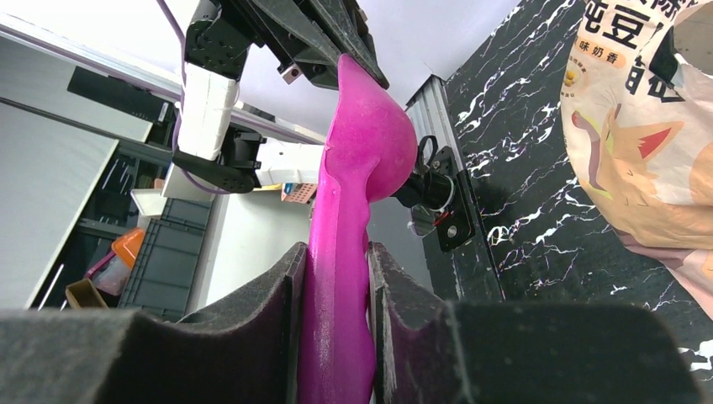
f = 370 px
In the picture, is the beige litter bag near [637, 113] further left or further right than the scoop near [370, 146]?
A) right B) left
A) right
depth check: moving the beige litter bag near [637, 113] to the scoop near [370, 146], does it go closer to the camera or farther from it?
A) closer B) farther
A) closer
